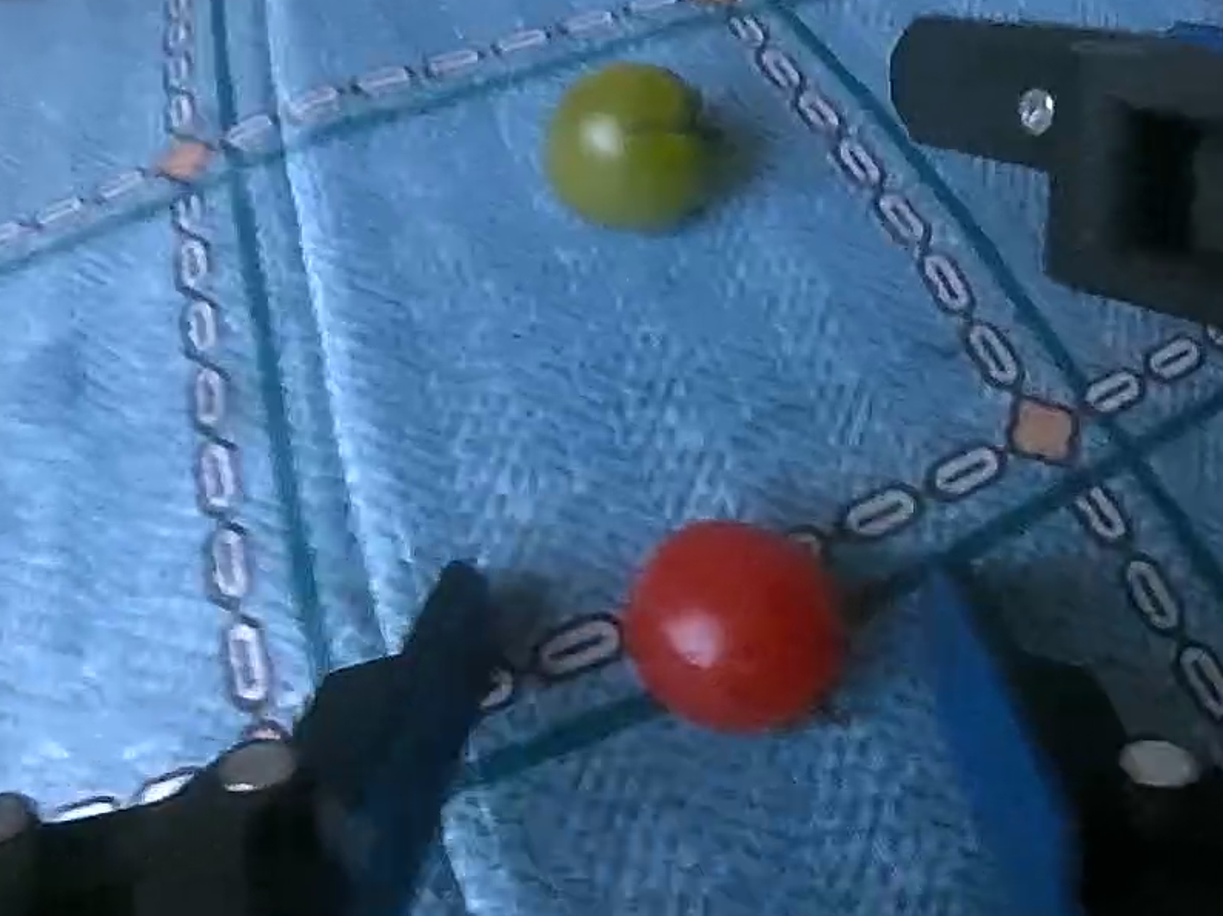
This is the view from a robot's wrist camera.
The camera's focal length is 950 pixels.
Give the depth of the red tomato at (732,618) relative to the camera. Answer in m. Its depth is about 0.109 m.
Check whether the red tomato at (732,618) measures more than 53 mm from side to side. No
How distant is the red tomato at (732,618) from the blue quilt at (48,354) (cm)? It comes to 14.1 cm.
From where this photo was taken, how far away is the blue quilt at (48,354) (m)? The blue quilt at (48,354) sits about 0.154 m away.
